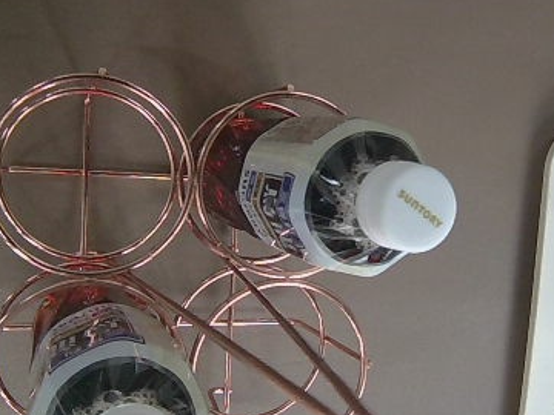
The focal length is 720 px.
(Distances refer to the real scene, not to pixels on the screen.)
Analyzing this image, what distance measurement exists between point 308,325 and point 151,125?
6.36 inches

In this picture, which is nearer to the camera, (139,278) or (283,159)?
(283,159)

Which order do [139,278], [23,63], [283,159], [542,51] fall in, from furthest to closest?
[542,51]
[139,278]
[23,63]
[283,159]

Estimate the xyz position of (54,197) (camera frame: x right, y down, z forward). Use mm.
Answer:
(-126, -6, 413)

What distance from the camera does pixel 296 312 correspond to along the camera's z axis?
1.514 feet

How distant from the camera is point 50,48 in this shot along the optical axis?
1.310 feet

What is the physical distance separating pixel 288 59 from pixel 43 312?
0.201 meters

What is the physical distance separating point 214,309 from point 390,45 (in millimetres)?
199

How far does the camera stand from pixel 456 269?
48.7 centimetres

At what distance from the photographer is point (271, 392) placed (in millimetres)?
465

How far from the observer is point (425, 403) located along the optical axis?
49.8 cm

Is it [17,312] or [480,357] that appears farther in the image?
[480,357]

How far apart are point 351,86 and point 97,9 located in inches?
6.15

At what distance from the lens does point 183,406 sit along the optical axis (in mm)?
265

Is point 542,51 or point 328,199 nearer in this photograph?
point 328,199

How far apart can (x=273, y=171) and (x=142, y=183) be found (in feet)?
0.459

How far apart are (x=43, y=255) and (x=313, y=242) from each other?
199 mm

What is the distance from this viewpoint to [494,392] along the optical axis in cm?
51.1

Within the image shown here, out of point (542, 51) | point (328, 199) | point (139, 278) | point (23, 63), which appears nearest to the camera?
point (328, 199)

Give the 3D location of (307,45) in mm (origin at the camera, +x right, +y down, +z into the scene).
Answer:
(18, -99, 436)

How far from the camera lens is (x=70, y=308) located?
346 mm

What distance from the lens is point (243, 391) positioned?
461 mm

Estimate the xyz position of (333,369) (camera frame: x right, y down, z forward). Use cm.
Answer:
(3.7, 10.7, 46.7)
